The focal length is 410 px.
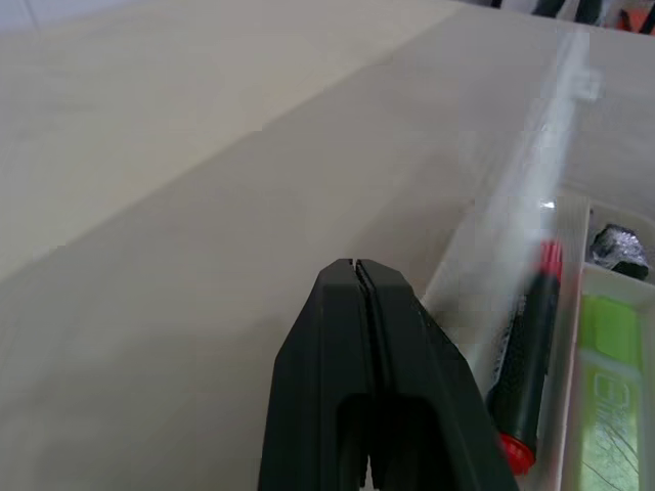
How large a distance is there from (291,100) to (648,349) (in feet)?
0.946

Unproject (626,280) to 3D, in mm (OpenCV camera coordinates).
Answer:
(139, 16, 185)

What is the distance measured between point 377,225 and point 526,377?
0.349 feet

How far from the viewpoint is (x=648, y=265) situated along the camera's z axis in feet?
0.682

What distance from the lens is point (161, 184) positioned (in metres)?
0.251

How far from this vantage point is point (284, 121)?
0.311 m

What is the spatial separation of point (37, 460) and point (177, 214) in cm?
13.3

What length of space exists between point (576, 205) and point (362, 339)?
0.209 meters

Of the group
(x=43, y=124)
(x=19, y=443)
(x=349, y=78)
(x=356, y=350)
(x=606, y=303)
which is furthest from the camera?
(x=349, y=78)

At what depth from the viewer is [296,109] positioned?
0.325m

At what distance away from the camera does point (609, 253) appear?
0.672ft

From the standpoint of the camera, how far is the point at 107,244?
0.209m

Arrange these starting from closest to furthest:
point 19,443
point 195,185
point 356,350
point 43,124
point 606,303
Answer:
point 356,350, point 19,443, point 606,303, point 195,185, point 43,124

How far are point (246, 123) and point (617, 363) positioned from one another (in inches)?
10.62

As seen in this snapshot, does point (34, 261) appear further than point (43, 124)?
No

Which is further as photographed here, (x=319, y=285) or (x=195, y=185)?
(x=195, y=185)

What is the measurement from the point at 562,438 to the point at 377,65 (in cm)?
36.9

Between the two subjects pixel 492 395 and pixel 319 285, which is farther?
pixel 492 395

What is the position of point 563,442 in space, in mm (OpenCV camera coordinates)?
(79, 66, 134)

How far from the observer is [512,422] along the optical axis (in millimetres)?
133

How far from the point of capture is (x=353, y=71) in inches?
15.42

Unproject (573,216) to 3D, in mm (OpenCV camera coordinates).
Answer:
(134, -17, 217)

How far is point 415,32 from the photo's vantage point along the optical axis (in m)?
0.507
